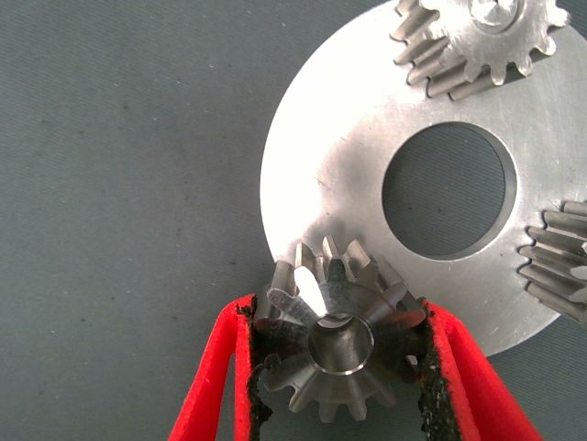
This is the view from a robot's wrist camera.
[INFO] the round silver plate at (321, 174) depth (from camera): 5.3 inches.
[INFO] depth to the smaller gear at (336, 340): 3.5 inches.
